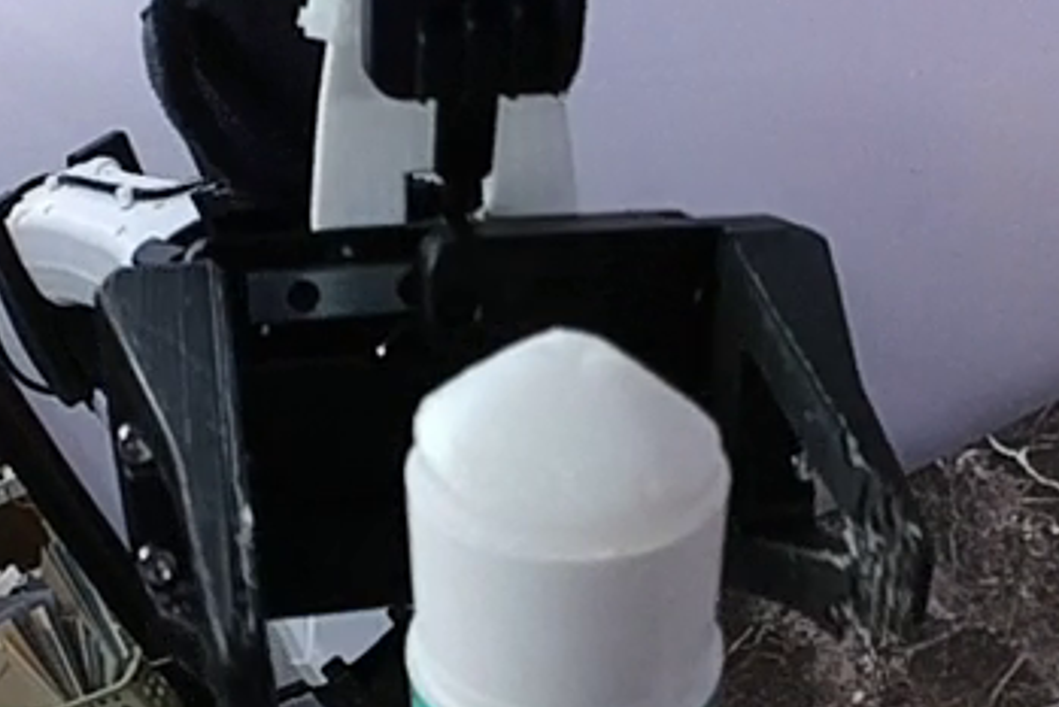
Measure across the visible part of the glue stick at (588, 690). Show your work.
Physical span ~ 2.0 cm
Opposite edges: (414, 690), (714, 690)
Span in pixels = 714 - 414 = 300 px
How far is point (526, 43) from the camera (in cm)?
16.4
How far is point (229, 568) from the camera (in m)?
0.113
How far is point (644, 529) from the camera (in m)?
0.059
